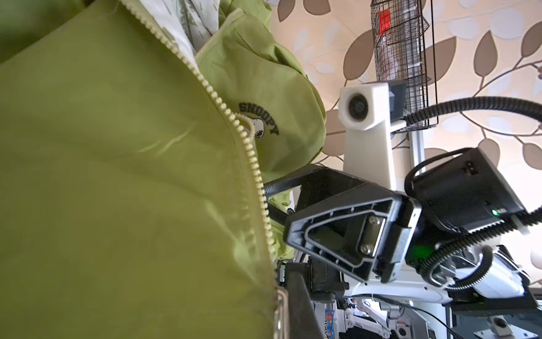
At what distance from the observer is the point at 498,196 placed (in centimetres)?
16.2

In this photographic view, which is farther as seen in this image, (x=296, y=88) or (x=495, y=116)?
(x=495, y=116)

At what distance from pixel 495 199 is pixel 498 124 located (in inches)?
25.36

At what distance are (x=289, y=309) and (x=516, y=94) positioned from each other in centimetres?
86.7

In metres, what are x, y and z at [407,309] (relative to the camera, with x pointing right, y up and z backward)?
(0.500, -0.479, -0.740)

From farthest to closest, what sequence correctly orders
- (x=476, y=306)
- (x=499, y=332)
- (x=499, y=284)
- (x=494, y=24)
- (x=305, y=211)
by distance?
(x=499, y=332) → (x=494, y=24) → (x=476, y=306) → (x=499, y=284) → (x=305, y=211)

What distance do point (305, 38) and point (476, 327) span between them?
1055 mm

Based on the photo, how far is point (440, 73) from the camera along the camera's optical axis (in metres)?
0.601

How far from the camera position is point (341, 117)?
204 mm

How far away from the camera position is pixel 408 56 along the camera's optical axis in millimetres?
589

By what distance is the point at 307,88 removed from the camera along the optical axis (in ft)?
0.988

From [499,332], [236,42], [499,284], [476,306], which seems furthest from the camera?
[499,332]

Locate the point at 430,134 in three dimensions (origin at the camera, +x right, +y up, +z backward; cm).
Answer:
(50.0, 10.2, -63.0)

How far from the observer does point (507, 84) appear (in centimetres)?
55.8

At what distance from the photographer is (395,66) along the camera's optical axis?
507 millimetres

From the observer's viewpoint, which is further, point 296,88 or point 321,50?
point 321,50

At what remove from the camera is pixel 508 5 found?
1.755 feet

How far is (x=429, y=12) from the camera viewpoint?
58.6 cm

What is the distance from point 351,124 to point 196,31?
0.206 m

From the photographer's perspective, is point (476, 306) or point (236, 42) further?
point (476, 306)

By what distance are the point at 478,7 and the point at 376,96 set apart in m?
0.715

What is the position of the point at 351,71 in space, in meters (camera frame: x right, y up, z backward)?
(0.268, 0.307, -0.679)

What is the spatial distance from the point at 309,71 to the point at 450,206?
0.640 m
